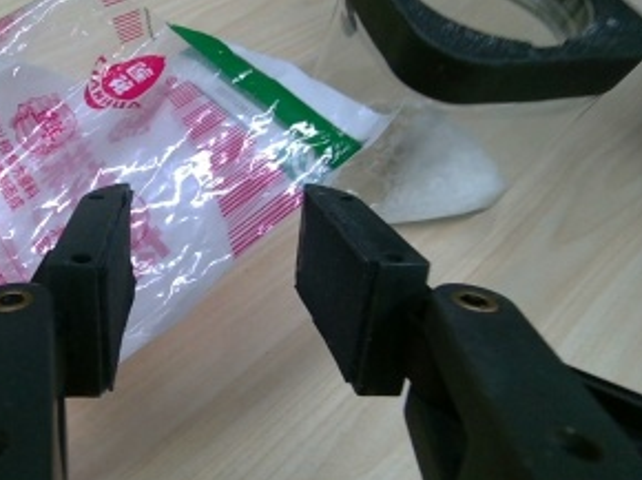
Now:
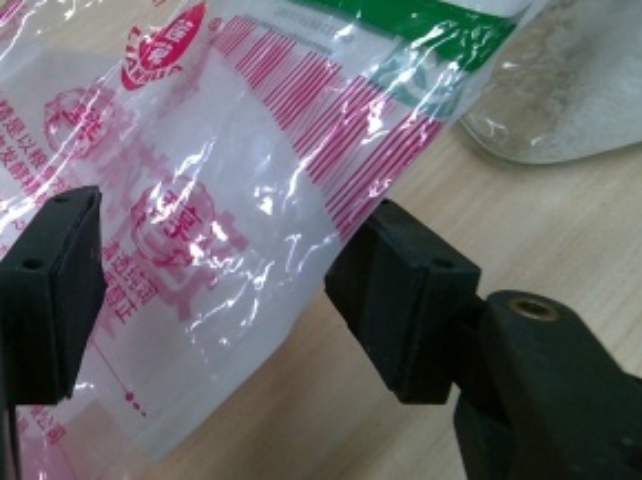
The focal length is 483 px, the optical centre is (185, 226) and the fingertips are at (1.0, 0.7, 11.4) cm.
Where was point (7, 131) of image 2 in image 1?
out of view
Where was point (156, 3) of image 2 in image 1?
[122, 40]
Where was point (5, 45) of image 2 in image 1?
out of view
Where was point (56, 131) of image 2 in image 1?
[23, 127]
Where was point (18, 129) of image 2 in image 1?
out of view
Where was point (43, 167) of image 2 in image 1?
[7, 154]
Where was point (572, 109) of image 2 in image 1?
[396, 190]
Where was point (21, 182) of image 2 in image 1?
out of view
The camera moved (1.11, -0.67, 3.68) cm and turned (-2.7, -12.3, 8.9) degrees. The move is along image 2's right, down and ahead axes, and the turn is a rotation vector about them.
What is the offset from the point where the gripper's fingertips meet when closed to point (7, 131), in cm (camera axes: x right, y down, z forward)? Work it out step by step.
Match in image 1: out of view, so can't triangulate
Depth by eye ≈ 12.3 cm
Right of the camera = (x - centre x) × depth / focal length = (7 - 185) × 12.3 / 483 = -4.5 cm
Down from the camera = (y - centre y) × depth / focal length = (131 - 226) × 12.3 / 483 = -2.4 cm
From the fingertips = (right, down, depth) - fingertips = (-4.5, -2.4, 12.3) - (1.0, 0.7, 11.4) = (-5.5, -3.1, 0.9) cm
Is that point where the fingertips would close? no
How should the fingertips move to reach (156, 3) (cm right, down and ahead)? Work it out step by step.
Match in image 1: (122, 40)
Lens distortion: small
Corrected for the turn = (122, 40) rotated by (2.7, 12.3, -8.9) degrees = (195, 20)
Disparity in x = 195 - 156 = 39 px
Pixels from centre = 195 - 185 = 10 px
Depth = (focal length × move right - pixels from centre × move ahead) / disparity = (483 × 1.11 - 10 × 3.68) / 39 = (536.13 - 36.8) / 39 = 499.33 / 39 = 12.8 cm
Right of the camera = (x - centre x) × depth / focal length = (156 - 185) × 12.8 / 483 = -0.8 cm
Down from the camera = (y - centre y) × depth / focal length = (3 - 226) × 12.8 / 483 = -5.9 cm
From the fingertips = (right, down, depth) - fingertips = (-0.8, -5.9, 12.8) - (1.0, 0.7, 11.4) = (-1.8, -6.6, 1.4) cm
Is that point where the fingertips would close? no
